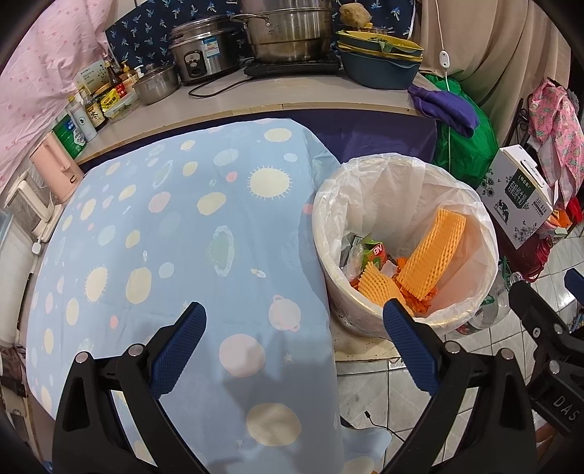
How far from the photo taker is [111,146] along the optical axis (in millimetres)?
481

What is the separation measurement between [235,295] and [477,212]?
1.094ft

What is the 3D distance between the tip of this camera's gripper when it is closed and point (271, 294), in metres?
0.116

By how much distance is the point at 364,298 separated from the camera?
0.657 ft

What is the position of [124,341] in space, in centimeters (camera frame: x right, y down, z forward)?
(-21.8, 13.7, 20.6)

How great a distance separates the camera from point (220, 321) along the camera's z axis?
224 mm

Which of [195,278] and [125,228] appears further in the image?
[125,228]

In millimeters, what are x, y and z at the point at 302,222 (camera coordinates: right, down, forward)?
(13, -18, 291)

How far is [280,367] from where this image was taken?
0.645 feet

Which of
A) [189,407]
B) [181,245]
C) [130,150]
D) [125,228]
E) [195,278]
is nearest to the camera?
[189,407]

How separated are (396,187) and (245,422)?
38.4 centimetres

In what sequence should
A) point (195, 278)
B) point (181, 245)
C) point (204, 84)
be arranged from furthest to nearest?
1. point (204, 84)
2. point (181, 245)
3. point (195, 278)

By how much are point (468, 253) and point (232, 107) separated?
1.758 ft

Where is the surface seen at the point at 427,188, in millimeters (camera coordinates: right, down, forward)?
(215, -77, 308)

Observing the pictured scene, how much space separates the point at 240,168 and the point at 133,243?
0.707 ft

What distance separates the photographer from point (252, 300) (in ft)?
0.777

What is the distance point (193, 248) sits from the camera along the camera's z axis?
0.908 feet

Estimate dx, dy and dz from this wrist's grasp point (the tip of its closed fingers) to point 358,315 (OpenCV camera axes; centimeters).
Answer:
(7.0, 4.9, 9.0)

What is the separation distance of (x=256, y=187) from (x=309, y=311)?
0.194 meters

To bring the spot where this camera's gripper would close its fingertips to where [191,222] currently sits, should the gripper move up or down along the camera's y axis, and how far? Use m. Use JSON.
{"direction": "up", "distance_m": 0.055}

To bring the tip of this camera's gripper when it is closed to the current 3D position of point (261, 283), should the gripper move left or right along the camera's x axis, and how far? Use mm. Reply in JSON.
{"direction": "left", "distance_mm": 35}

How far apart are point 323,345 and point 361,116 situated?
554 mm

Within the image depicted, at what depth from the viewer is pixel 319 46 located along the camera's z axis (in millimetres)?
490

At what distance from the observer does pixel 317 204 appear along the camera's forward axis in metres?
0.261

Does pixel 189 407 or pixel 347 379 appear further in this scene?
pixel 347 379

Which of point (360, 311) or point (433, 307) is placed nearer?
point (360, 311)

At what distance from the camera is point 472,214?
0.237 metres
